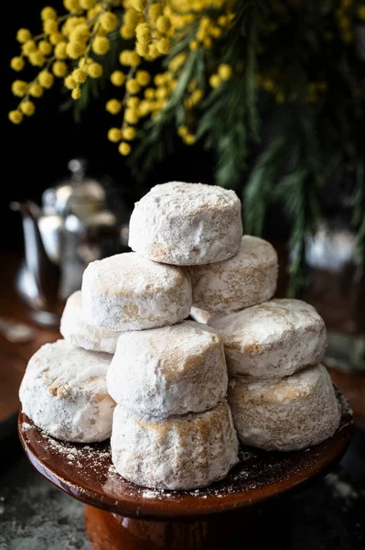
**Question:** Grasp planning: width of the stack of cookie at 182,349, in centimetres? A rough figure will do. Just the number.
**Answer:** 13

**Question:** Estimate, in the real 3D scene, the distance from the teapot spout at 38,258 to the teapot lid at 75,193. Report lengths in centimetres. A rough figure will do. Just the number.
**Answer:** 6

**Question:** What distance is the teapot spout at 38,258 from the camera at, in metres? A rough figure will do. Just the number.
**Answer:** 0.69

